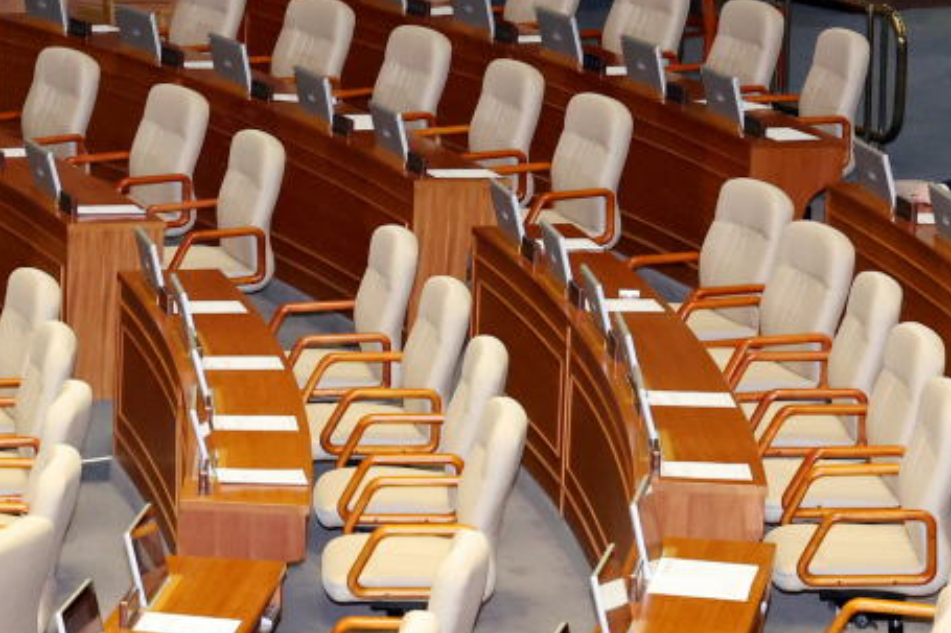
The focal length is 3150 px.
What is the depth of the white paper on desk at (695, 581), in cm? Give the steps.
Edges: (649, 573), (753, 582)
Physical size ≈ 23.4 cm
Size in the image = √((753 − 649)² + (582 − 573)²) = 104 px
Distance from the camera = focal length × physical size / size in the image = 3150 × 23.4 / 104 = 708.8 cm
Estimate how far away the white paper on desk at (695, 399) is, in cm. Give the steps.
Edges: (641, 397), (734, 399)
Physical size ≈ 24.1 cm
Size in the image = √((734 − 641)² + (399 − 397)²) = 93 px
Distance from the camera = focal length × physical size / size in the image = 3150 × 24.1 / 93 = 816.3 cm
